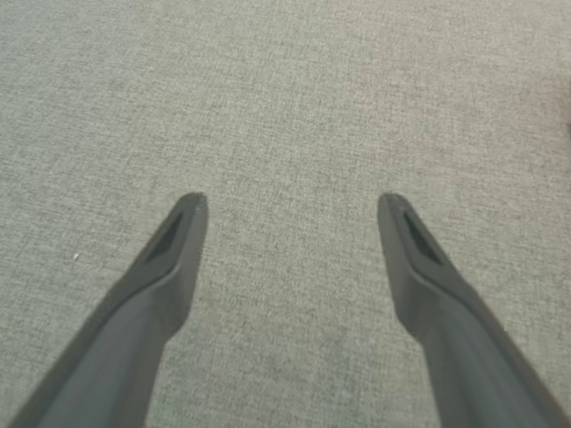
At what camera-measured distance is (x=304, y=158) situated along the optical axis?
0.584 ft

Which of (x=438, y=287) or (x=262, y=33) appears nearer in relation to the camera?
(x=438, y=287)

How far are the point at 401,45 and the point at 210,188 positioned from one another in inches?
5.40

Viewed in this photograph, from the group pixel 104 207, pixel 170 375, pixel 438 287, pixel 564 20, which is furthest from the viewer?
pixel 564 20

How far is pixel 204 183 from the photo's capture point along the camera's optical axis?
0.17 m

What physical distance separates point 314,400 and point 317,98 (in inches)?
5.06

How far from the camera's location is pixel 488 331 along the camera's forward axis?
0.07m

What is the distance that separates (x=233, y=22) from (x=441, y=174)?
5.58 inches

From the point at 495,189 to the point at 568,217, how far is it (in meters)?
0.03

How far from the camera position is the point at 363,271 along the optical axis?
154mm

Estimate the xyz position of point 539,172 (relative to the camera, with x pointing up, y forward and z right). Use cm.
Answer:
(1.8, 18.0, 10.8)

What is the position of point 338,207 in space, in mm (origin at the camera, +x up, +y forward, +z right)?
(3, 167, 21)

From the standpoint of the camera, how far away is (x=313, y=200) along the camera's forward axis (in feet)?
0.55

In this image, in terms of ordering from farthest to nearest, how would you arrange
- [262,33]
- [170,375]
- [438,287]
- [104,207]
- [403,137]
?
[262,33] → [403,137] → [104,207] → [170,375] → [438,287]

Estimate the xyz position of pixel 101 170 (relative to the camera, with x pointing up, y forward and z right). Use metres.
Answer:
(0.018, 0.170, -0.074)

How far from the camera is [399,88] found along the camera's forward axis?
0.675 ft

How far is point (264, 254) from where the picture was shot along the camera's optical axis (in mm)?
155

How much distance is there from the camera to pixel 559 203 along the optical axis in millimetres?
173

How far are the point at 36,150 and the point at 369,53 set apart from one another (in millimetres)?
166

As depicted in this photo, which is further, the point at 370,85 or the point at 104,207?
the point at 370,85

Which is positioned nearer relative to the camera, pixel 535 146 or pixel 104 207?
pixel 104 207

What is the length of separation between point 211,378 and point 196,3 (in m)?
0.21

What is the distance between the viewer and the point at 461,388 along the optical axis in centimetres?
6.9
